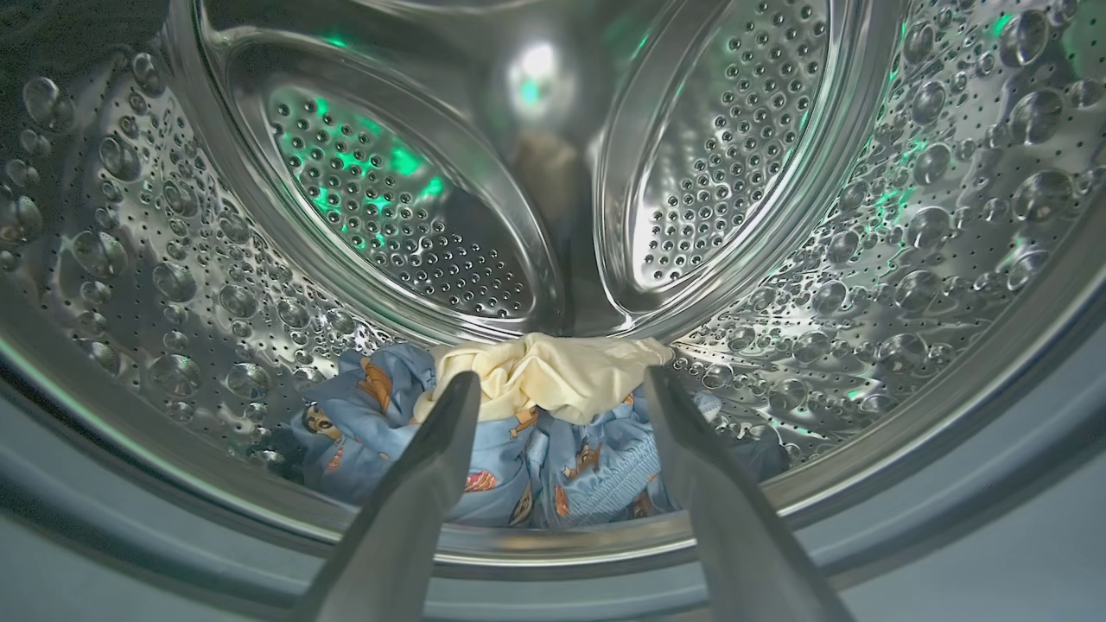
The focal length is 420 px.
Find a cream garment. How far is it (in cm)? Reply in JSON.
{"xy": [553, 375], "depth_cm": 22.7}
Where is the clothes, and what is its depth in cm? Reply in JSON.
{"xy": [518, 470], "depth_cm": 22.4}
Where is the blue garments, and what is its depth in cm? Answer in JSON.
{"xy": [363, 433], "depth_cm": 21.2}
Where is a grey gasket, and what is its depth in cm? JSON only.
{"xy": [950, 528], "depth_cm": 12.0}
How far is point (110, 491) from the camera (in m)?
0.112
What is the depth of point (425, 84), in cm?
30.2
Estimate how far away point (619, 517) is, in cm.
21.5
